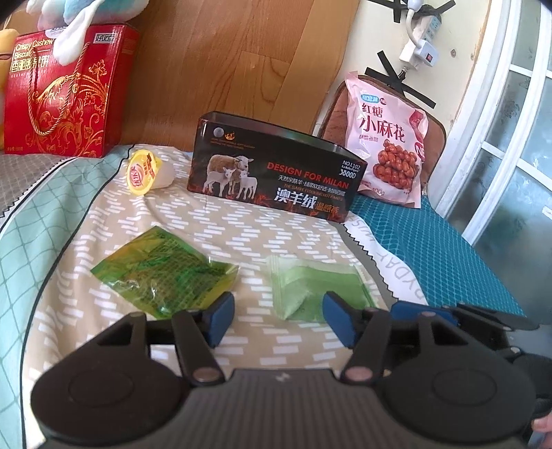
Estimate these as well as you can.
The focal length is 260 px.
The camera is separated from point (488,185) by 20.0 in.
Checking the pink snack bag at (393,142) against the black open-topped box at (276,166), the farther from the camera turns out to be the pink snack bag.
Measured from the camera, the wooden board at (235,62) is 13.9 in away.
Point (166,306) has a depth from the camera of 5.4 in.
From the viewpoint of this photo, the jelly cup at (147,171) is 8.8 in away.
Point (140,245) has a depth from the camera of 6.7 in.
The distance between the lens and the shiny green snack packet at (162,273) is 6.0 in.
